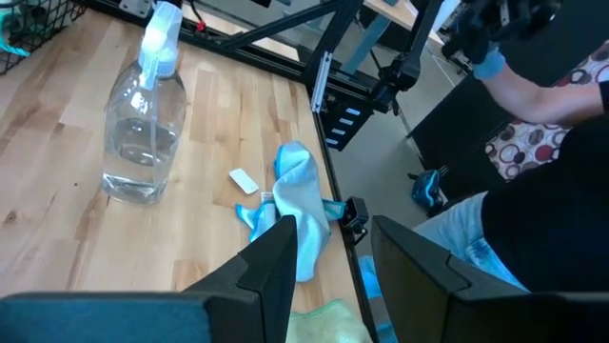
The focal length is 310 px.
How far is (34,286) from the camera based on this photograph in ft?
1.01

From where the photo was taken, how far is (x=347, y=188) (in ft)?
6.95

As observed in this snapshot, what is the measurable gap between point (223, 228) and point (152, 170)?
5.21 inches

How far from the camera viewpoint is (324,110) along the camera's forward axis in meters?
0.91

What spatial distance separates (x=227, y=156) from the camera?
0.54 meters

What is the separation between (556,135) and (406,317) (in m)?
2.46

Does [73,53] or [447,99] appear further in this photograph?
[447,99]

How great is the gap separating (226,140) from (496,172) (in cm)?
225.0

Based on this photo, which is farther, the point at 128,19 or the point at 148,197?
the point at 128,19

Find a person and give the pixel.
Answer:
[540, 103]

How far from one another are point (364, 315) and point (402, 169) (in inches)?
90.95

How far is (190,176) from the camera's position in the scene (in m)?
0.48

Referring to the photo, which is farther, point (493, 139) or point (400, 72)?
point (493, 139)

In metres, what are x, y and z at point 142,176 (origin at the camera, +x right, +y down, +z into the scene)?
(-0.200, 0.003, 0.372)

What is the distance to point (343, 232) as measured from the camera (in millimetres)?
554

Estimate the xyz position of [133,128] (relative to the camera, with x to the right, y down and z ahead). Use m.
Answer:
(-0.179, -0.048, 0.317)

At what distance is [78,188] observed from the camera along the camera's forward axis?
0.39m

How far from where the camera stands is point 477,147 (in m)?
2.41
